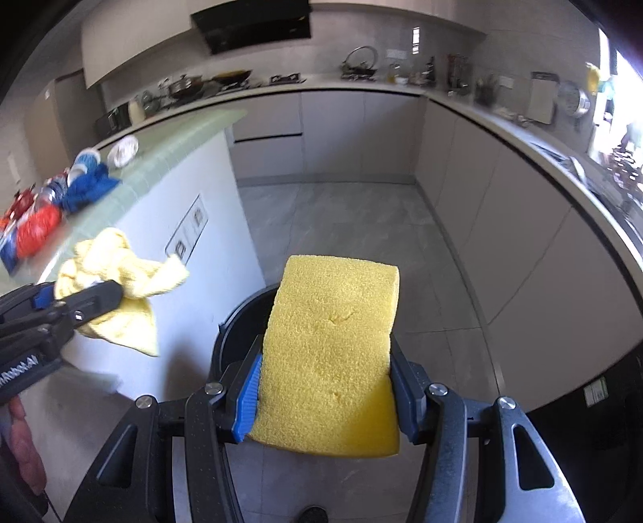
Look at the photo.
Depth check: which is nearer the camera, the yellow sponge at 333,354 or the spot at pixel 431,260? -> yellow sponge at 333,354
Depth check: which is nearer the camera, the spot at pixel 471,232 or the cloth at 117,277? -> cloth at 117,277
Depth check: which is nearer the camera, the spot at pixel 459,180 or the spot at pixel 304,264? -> spot at pixel 304,264
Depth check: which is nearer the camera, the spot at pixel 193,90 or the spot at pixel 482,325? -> spot at pixel 482,325
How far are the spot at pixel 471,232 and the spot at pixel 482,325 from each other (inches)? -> 17.9
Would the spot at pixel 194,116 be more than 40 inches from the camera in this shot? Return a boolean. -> false
